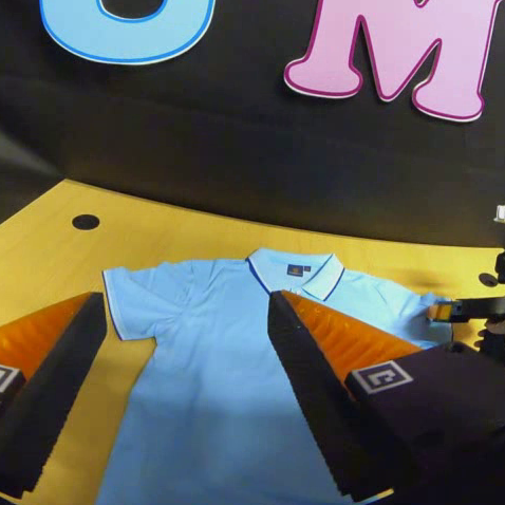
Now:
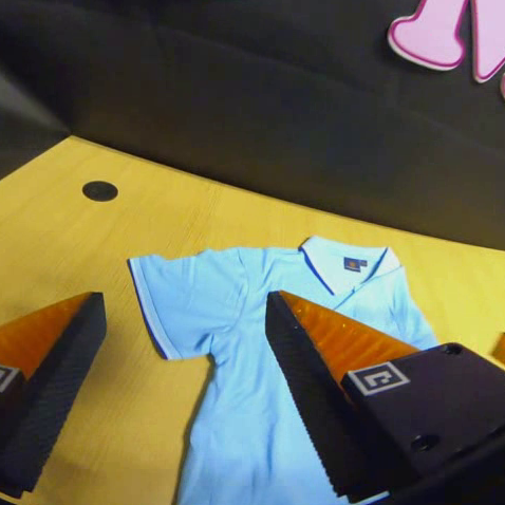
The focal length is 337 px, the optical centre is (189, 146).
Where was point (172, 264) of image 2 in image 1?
[135, 274]
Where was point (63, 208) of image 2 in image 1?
[56, 237]
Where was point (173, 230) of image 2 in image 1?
[138, 249]
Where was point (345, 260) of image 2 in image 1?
[290, 266]
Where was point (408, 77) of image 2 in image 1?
[314, 109]
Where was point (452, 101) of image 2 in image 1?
[364, 123]
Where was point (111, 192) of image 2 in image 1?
[94, 222]
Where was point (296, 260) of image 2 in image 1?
[241, 268]
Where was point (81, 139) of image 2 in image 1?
[73, 182]
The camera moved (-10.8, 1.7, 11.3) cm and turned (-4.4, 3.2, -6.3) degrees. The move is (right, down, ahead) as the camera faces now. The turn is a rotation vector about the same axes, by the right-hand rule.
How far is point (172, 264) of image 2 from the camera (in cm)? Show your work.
In image 1: (135, 274)
Lens distortion: too large to triangulate
Depth: about 35.0 cm
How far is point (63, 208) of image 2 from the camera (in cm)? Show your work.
In image 1: (56, 237)
Lens distortion: too large to triangulate
Depth: about 39.2 cm
